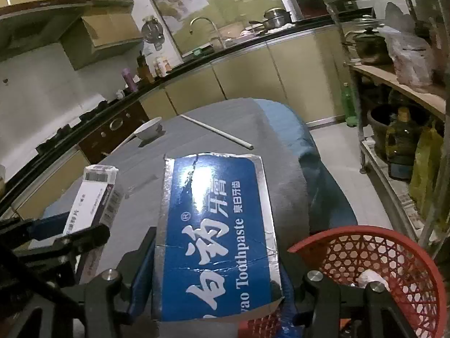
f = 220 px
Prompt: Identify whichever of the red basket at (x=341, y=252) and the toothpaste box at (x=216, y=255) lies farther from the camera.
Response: red basket

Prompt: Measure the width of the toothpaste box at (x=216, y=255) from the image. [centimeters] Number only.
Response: 5.3

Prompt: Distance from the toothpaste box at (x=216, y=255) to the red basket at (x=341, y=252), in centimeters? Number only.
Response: 26.0

